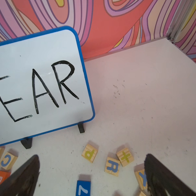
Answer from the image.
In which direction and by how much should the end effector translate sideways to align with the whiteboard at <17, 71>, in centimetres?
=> left 15.1
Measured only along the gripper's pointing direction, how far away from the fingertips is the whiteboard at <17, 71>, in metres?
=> 0.152
